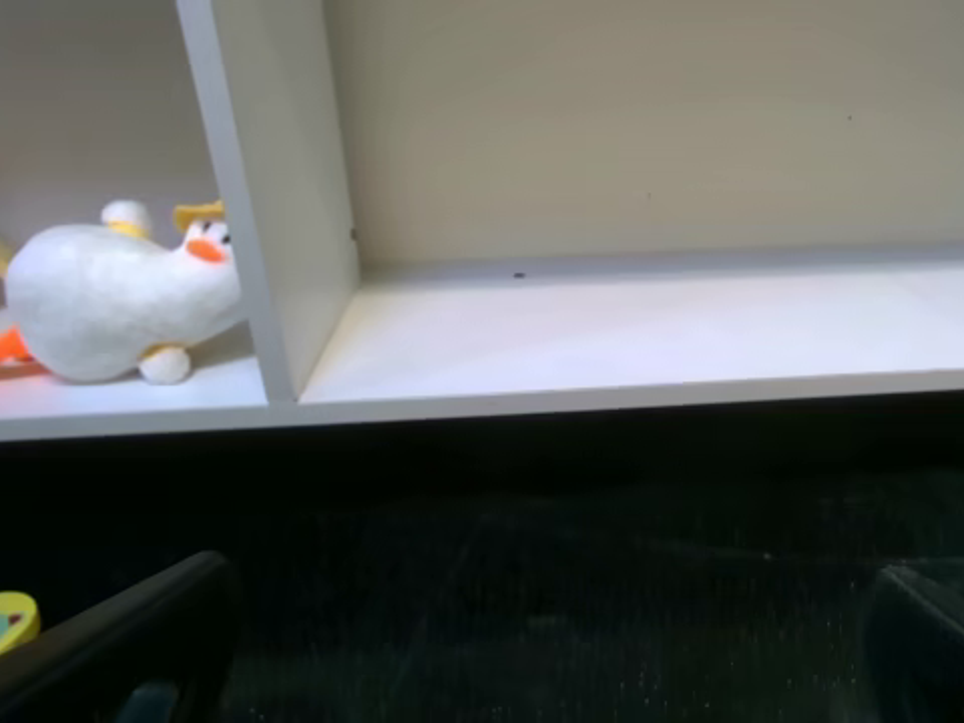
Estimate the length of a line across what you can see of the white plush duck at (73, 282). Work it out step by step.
Actual size ≈ 7.4 cm
Edge pixels: (71, 225), (77, 380)
Size in pixels = √((77 - 71)² + (380 - 225)²) = 155 px
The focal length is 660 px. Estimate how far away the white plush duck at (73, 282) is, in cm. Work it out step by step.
Depth = focal length × actual size / size in pixels = 660 × 7.4 / 155 = 31.5 cm
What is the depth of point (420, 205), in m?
0.460
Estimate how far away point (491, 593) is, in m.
0.321
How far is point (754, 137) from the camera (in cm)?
45.9
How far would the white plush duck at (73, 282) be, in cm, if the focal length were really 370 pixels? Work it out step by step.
Depth = focal length × actual size / size in pixels = 370 × 7.4 / 155 = 17.7 cm
